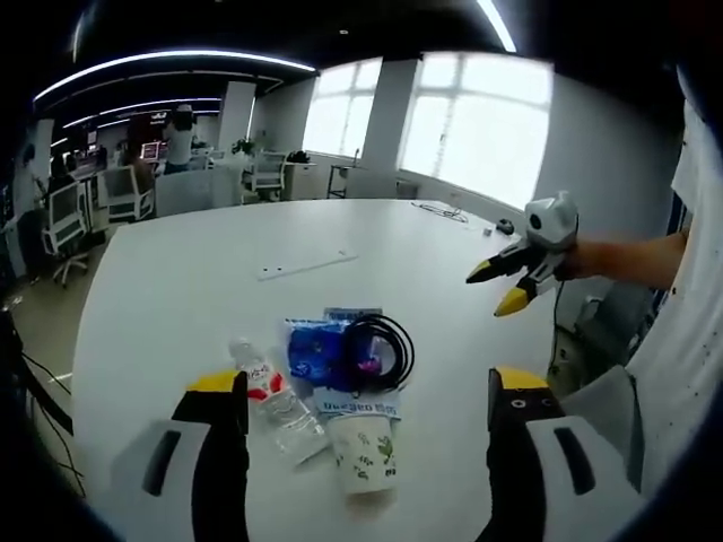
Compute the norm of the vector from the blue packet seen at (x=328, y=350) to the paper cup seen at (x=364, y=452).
A string stretched from the blue packet seen at (x=328, y=350) to the paper cup seen at (x=364, y=452) would measure 15.2 cm.
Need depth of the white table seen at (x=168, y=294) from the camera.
Seen from the camera, the white table seen at (x=168, y=294) lies at a depth of 34.7 cm.
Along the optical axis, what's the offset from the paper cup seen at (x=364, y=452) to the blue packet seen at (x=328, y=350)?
Relative to the camera, the blue packet seen at (x=328, y=350) is deeper than the paper cup seen at (x=364, y=452) by 13.4 cm.
